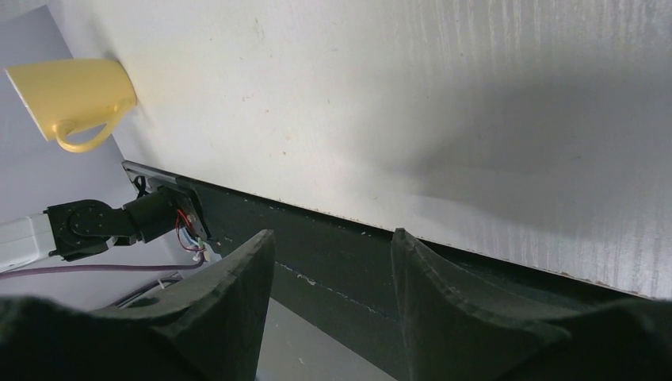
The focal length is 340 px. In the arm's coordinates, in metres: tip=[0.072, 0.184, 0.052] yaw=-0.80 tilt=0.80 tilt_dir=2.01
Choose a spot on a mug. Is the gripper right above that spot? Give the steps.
Mug: at (75, 91)
Going straight down, the gripper lands at: (390, 194)
Offset right in the image ≈ -0.382 m
Offset up in the image ≈ -0.029 m, after correcting for the viewing angle (in raw pixels, the point is above the landing spot)
Image right, in the arm's axes = (cos(yaw), sin(yaw)) = (cos(-0.80), sin(-0.80)) = (0.697, -0.717)
Image up, in the arm's axes = (-sin(yaw), cos(yaw)) = (0.717, 0.697)
Move = offset right · image right + offset up · image up = -0.382 · (0.697, -0.717) + (-0.029) · (0.717, 0.697) = (-0.287, 0.254) m
Target = tip + move = (0.072, 0.184) + (-0.287, 0.254) = (-0.215, 0.438) m
Distance to move = √((-0.287)² + 0.254²) = 0.383 m
Lined up (within 0.02 m)? 0.383 ≥ 0.02, so no
